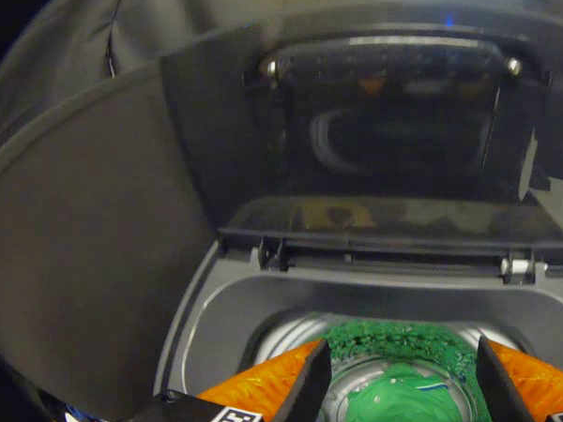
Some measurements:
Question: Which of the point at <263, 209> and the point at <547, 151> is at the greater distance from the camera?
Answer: The point at <263, 209>

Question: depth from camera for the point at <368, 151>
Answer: ~23.8 centimeters

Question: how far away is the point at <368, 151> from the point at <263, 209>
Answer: ~13.6 centimeters

